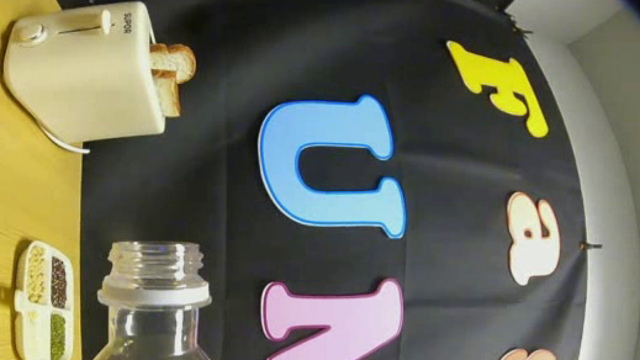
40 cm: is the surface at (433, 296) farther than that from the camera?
Yes.

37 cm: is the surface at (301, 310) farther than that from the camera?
Yes.

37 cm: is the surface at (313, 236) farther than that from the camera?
Yes.

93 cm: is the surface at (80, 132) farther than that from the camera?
No.

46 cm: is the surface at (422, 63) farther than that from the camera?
Yes.

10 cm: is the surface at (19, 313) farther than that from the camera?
Yes.

